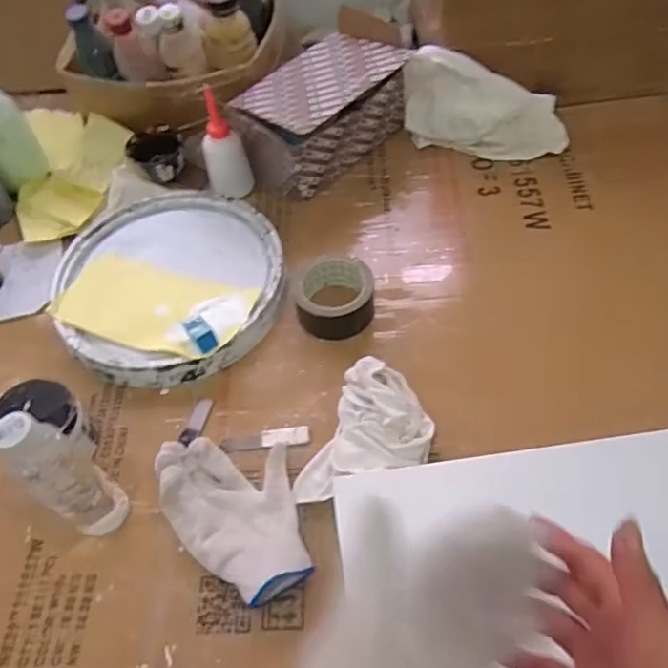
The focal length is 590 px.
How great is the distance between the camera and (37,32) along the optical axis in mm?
986

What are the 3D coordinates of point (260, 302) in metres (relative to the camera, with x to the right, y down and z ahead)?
(-0.088, -0.037, 0.711)

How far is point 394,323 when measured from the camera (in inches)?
28.60

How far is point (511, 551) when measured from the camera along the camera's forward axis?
0.319 meters

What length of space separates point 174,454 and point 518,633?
38.9cm

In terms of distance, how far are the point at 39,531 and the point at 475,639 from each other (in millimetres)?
475

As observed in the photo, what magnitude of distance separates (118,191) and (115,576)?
0.511 meters

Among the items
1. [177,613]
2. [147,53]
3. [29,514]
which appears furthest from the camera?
[147,53]

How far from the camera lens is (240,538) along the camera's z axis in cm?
55.5

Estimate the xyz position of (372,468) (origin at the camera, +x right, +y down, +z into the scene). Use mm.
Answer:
(38, 130, 573)

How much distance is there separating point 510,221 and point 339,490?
453mm

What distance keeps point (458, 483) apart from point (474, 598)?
280 millimetres

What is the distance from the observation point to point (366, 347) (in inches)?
28.07

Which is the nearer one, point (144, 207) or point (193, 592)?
point (193, 592)

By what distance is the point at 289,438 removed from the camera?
638 mm

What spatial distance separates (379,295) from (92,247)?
0.381 m

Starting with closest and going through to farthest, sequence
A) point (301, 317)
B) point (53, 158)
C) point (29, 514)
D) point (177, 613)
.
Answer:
point (177, 613), point (29, 514), point (301, 317), point (53, 158)

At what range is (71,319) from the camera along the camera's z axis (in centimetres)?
69.9

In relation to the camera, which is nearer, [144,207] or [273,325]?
[273,325]

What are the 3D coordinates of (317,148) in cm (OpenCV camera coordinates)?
(-2.2, -25.0, 79.3)

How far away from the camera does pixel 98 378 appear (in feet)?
2.276

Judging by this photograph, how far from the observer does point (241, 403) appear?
2.218ft

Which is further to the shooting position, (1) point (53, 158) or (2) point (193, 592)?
(1) point (53, 158)
